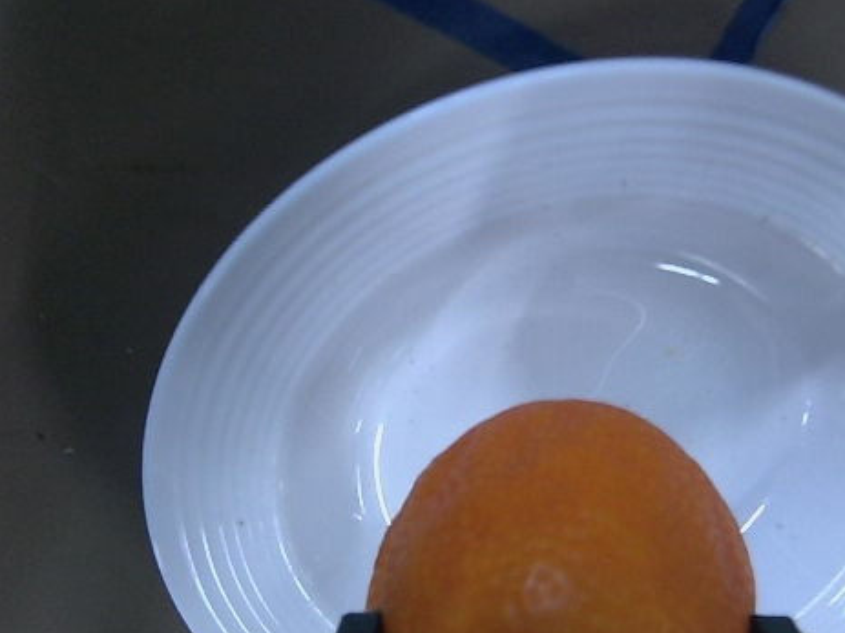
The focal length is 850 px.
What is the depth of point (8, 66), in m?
0.180
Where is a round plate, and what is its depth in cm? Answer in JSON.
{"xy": [712, 249], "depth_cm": 19.6}
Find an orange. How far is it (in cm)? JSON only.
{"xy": [563, 595], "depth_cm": 13.2}
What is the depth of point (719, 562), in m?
0.144
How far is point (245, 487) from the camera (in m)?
0.205
